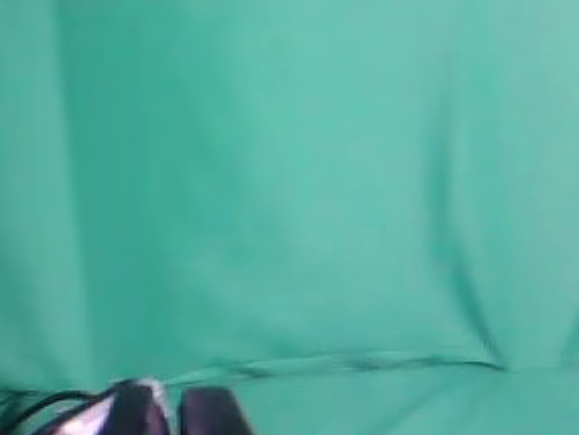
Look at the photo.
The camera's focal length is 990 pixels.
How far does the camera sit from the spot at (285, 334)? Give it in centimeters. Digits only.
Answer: 94.7
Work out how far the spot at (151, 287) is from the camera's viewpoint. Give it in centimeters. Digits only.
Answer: 88.7
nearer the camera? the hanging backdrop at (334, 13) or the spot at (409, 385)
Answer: hanging backdrop at (334, 13)
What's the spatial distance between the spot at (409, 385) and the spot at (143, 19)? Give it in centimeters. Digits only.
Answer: 44.8
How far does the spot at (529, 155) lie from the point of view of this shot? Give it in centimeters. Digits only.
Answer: 89.2
